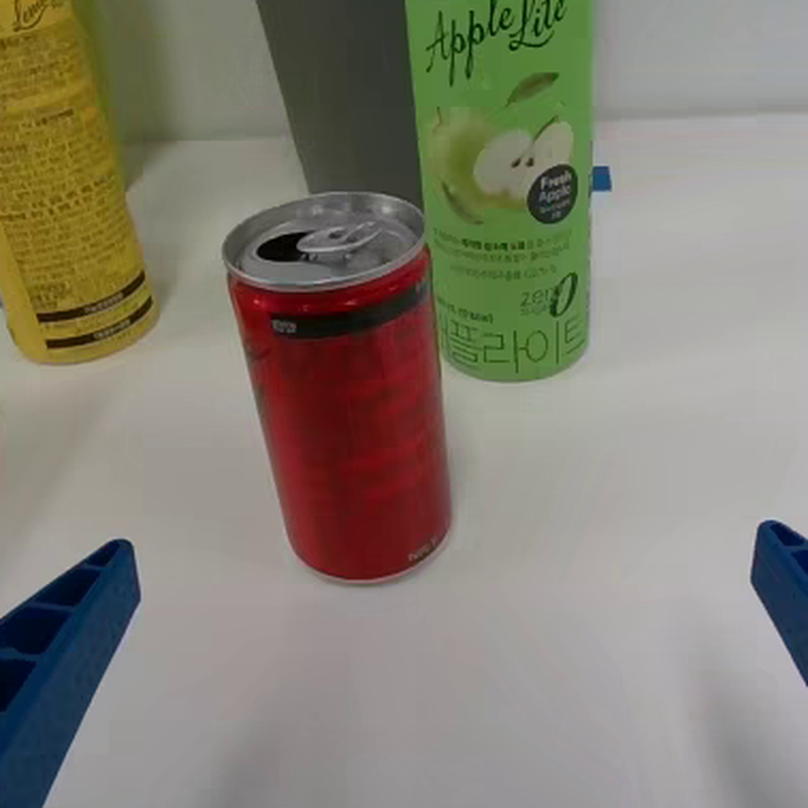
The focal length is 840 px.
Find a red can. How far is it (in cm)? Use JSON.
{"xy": [337, 327], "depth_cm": 19.7}
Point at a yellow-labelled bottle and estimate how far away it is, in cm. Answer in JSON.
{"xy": [24, 137], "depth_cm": 31.2}
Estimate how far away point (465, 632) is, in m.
0.23
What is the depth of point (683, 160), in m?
0.51
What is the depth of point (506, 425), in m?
0.31
